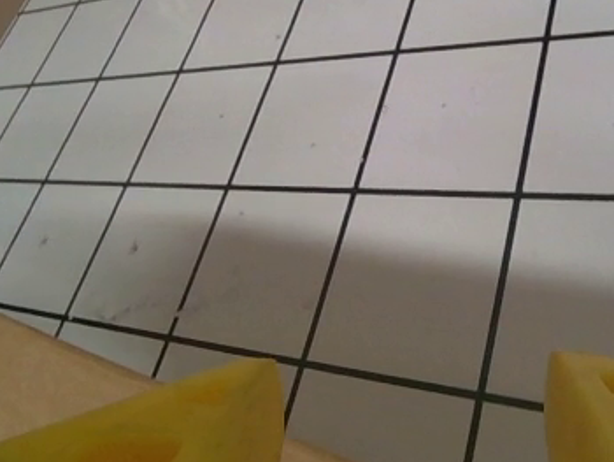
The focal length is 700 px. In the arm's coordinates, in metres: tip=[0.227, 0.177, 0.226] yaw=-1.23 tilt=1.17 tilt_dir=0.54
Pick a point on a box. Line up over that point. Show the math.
Box: pixel (28, 403)
Going straight down, the gripper lands: below the picture
Error right in the picture ≈ -0.151 m
Error up in the picture ≈ 0.035 m
Picture right, in the arm's axes = (cos(yaw), sin(yaw)) = (cos(-1.23), sin(-1.23)) = (0.334, -0.942)
Picture up, in the arm's axes = (-sin(yaw), cos(yaw)) = (0.942, 0.334)
Move = error right · picture right + error up · picture up = -0.151 · (0.334, -0.942) + 0.035 · (0.942, 0.334) = (-0.017, 0.154) m
Target = tip + move = (0.227, 0.177) + (-0.017, 0.154) = (0.210, 0.331) m
Length of the move = √((-0.017)² + 0.154²) = 0.155 m
Lined up before the move (within 0.02 m)? 0.155 ≥ 0.02, so no
